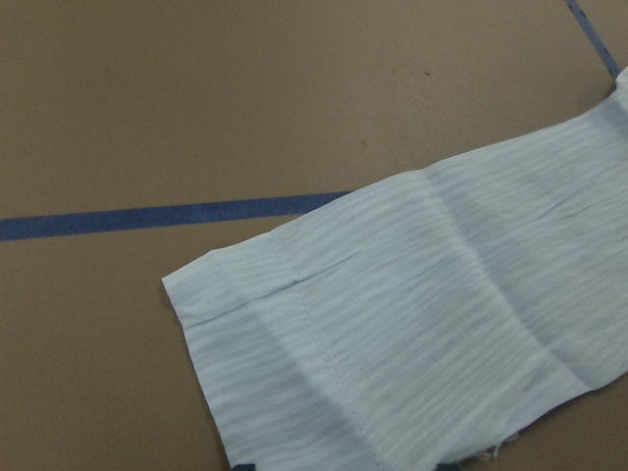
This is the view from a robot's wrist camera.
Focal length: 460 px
- more distant of the spot at <341, 86> / the spot at <76, 112>: spot at <341, 86>
- camera range to the spot at <535, 165> (metres): 0.252
- closest between the spot at <297, 237> and the spot at <307, 123>: spot at <297, 237>
- the spot at <159, 408>-the spot at <128, 71> closer to camera: spot at <159, 408>
